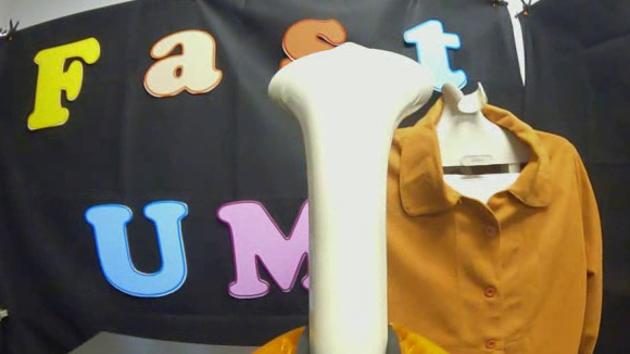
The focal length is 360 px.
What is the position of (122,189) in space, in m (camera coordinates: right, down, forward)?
(-0.543, 0.039, 0.895)

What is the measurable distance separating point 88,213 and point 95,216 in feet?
0.080

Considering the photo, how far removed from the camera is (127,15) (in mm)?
909

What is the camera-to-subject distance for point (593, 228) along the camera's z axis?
42.6 cm

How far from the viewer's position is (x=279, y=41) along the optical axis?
3.226 ft

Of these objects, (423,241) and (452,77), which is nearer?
(423,241)

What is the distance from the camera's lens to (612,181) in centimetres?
71.1

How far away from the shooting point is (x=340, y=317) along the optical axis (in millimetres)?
115

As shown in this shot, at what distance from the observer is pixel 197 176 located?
0.936 meters

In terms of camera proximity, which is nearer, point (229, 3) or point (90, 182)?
point (90, 182)

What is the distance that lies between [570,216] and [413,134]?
0.278m

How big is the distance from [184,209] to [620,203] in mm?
1179

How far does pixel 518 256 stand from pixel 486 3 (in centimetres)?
118.2

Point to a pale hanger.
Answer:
[476,147]

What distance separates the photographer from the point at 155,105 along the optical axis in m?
0.922

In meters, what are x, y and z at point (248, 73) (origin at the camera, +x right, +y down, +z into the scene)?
(-0.197, -0.340, 0.973)

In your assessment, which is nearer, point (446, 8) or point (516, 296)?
point (516, 296)

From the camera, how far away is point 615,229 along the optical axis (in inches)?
26.90
